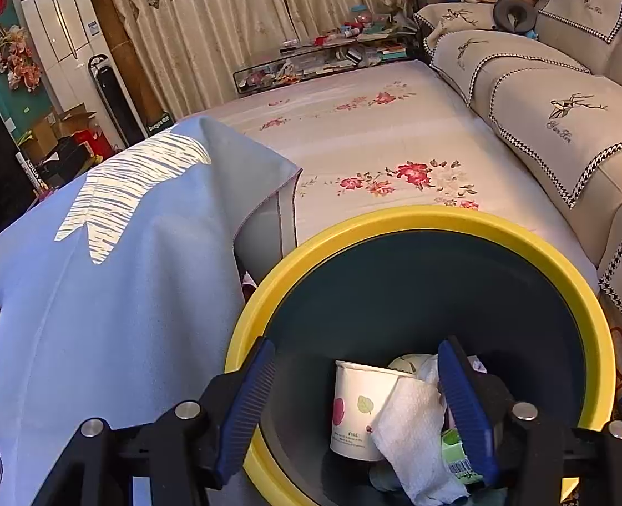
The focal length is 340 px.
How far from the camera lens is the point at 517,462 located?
53mm

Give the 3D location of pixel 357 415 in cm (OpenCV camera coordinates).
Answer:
(3.6, 13.6, 26.1)

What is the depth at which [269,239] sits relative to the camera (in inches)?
18.76

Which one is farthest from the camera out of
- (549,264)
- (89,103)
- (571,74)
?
(89,103)

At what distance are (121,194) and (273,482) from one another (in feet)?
0.935

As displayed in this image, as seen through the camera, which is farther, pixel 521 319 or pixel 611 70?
pixel 611 70

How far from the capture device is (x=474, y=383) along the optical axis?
8.1 cm

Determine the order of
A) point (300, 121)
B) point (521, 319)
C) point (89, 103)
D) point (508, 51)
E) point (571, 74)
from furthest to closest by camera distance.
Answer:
1. point (89, 103)
2. point (300, 121)
3. point (508, 51)
4. point (571, 74)
5. point (521, 319)

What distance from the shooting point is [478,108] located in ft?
3.810

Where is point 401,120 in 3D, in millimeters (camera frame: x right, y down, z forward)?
(377, -576, 1360)

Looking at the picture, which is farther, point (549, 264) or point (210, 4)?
point (210, 4)

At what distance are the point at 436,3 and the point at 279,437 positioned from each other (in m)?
2.189

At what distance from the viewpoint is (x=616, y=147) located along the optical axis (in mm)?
506

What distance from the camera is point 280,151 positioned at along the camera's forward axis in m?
1.421

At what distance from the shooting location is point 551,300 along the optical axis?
7.26 inches

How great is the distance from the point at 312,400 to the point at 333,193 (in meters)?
0.897

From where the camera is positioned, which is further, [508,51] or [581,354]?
[508,51]

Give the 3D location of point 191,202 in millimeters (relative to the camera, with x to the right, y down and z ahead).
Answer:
(-97, -40, 263)

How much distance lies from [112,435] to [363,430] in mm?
234

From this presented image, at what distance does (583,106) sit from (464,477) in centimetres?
92.5

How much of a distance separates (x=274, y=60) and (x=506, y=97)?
6.006 ft

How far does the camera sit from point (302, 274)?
0.247 meters

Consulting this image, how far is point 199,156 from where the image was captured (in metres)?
0.298
